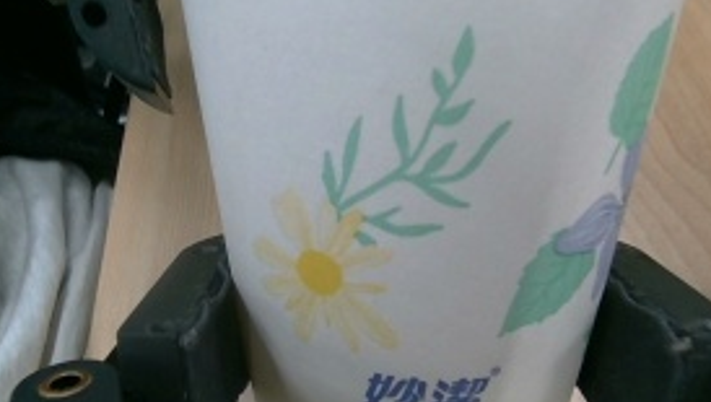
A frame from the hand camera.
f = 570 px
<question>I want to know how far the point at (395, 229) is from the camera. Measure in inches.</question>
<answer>2.4 in.</answer>
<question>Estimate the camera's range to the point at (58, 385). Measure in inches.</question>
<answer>2.6 in.</answer>
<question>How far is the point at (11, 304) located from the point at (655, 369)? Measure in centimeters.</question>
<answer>24.2 cm.</answer>
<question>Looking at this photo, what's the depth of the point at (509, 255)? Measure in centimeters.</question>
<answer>6.2 cm.</answer>
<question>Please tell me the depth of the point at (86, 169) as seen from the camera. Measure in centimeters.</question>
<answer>32.1 cm.</answer>
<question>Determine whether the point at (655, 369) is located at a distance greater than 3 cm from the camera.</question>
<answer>Yes.</answer>
